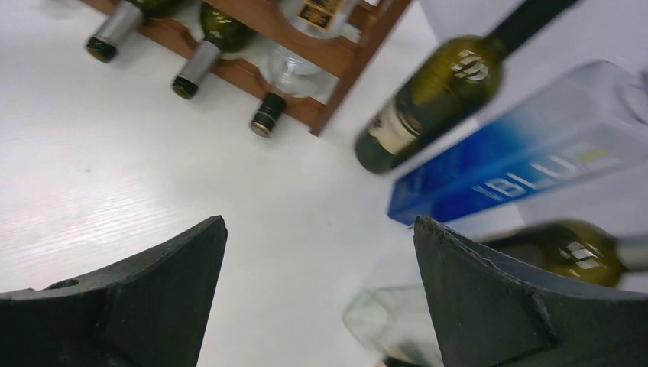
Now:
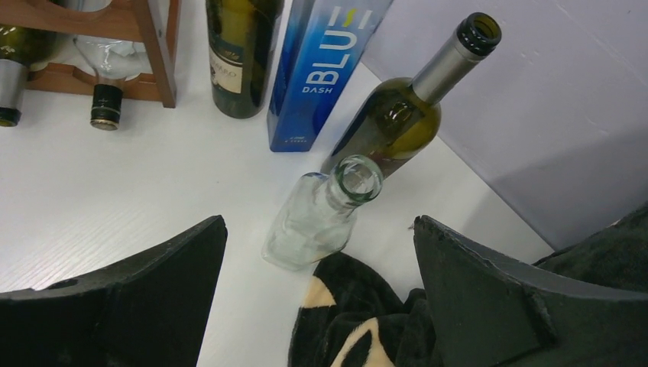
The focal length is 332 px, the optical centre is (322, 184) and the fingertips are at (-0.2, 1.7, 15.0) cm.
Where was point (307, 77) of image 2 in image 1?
[489, 180]
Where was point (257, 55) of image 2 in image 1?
[431, 133]
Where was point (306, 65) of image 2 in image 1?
[500, 171]
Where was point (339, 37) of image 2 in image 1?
[559, 166]
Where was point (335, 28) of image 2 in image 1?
[564, 158]
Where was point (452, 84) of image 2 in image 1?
out of view
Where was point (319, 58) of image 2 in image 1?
[518, 171]
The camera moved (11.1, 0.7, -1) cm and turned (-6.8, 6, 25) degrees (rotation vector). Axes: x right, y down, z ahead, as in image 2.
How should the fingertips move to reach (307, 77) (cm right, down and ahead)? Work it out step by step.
Match in image 1: (489, 180)
Lens distortion: small
With the camera's turn undone = (489, 180) rotated by (6.8, -6, -25) degrees = (426, 81)
Disparity in x = 426 - 307 = 119 px
Pixels from centre = 426 - 322 = 104 px
Depth = (focal length * move right - pixels from centre * move ahead) / disparity = (332 * 11.1 - 104 * (-1)) / 119 = (3685.2 - (-104)) / 119 = 3789.2 / 119 = 31.8 cm
Right of the camera = (x - centre x) * depth / focal length = (307 - 322) * 31.8 / 332 = -1.4 cm
Down from the camera = (y - centre y) * depth / focal length = (77 - 184) * 31.8 / 332 = -10.2 cm
Offset = (right, down, depth) - fingertips = (-1.4, -10.2, 31.8) - (-0.2, 1.7, 15.0) = (-1.2, -11.9, 16.8) cm
Between the fingers? no
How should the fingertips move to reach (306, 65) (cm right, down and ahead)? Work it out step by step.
Match in image 1: (500, 171)
Lens distortion: small
With the camera's turn undone = (500, 171) rotated by (6.8, -6, -25) degrees = (433, 68)
Disparity in x = 433 - 306 = 127 px
Pixels from centre = 433 - 322 = 111 px
Depth = (focal length * move right - pixels from centre * move ahead) / disparity = (332 * 11.1 - 111 * (-1)) / 127 = (3685.2 - (-111)) / 127 = 3796.2 / 127 = 29.9 cm
Right of the camera = (x - centre x) * depth / focal length = (306 - 322) * 29.9 / 332 = -1.4 cm
Down from the camera = (y - centre y) * depth / focal length = (65 - 184) * 29.9 / 332 = -10.7 cm
Offset = (right, down, depth) - fingertips = (-1.4, -10.7, 29.9) - (-0.2, 1.7, 15.0) = (-1.2, -12.4, 14.9) cm
Between the fingers? no
